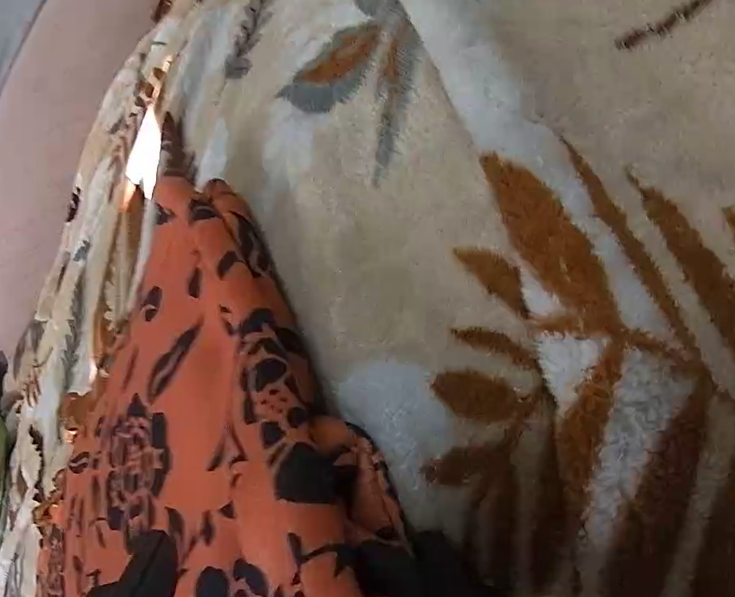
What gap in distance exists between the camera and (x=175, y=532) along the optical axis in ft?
0.521

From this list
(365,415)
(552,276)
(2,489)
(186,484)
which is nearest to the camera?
(552,276)

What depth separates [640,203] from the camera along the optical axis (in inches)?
3.89

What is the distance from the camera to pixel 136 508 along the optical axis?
19.2 cm

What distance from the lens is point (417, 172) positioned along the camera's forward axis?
15.6 cm

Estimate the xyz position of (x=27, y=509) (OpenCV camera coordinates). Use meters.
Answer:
(-0.413, 0.242, 0.463)

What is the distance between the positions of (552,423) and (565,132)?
69 mm

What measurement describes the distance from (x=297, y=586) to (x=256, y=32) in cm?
34.1

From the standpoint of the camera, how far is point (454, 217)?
140 mm

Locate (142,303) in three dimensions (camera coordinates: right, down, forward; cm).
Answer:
(-12.1, -0.1, 25.3)

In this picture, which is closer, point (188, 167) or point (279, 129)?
point (279, 129)

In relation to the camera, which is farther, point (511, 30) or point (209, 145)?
point (209, 145)

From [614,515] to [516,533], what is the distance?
0.030 metres

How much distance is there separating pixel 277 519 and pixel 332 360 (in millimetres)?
59

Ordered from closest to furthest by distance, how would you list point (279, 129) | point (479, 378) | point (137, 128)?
point (479, 378), point (279, 129), point (137, 128)

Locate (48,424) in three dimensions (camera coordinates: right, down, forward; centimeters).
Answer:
(-36.4, 13.1, 47.3)

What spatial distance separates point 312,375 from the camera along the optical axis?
157 mm

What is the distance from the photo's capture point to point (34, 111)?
0.536 m

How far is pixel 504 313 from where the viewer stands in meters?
0.120

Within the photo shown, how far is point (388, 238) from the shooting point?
0.156m

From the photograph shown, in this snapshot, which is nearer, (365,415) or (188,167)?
(365,415)

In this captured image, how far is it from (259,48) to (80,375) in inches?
13.13

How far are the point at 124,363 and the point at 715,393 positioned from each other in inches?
10.55
